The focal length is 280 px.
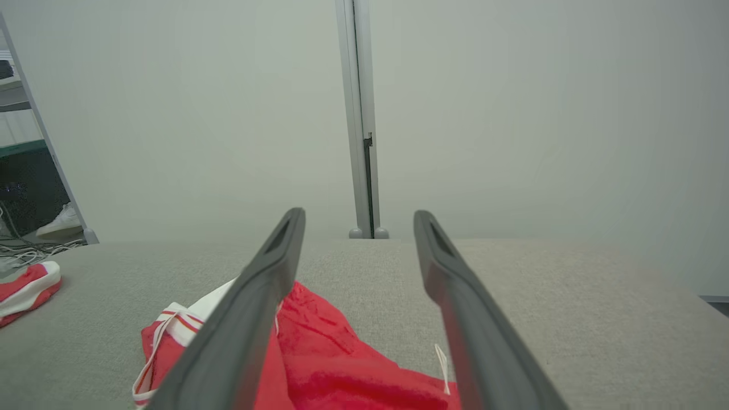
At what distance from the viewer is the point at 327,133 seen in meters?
0.67

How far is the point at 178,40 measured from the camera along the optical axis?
647 millimetres

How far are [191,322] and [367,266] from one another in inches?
8.19

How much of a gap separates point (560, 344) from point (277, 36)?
28.23 inches

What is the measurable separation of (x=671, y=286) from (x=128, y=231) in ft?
4.20

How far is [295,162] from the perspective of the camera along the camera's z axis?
0.71 meters

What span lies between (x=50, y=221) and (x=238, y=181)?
129.8cm

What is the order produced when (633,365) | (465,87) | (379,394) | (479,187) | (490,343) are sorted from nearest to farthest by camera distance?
(490,343)
(379,394)
(633,365)
(465,87)
(479,187)

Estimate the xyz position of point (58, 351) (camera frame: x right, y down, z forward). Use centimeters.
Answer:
(-32.0, 15.7, 27.2)

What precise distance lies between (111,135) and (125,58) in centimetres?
22.7

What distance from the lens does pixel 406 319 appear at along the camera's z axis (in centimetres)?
28.3

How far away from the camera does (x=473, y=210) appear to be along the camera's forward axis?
2.228 feet

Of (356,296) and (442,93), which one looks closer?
(356,296)

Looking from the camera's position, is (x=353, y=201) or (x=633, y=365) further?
(x=353, y=201)

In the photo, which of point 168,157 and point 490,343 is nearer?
point 490,343

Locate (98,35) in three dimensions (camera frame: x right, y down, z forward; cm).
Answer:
(-67.5, -42.4, 67.3)

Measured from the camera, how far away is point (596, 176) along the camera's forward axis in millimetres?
601

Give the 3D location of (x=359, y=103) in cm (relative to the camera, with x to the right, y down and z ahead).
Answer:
(-1.0, -22.7, 64.0)

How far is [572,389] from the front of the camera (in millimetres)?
207

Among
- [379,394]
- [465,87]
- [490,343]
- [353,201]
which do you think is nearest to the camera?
[490,343]

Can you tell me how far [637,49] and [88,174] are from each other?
1.44 meters

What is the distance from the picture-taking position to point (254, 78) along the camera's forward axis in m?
0.65

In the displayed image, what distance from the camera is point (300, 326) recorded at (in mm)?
244
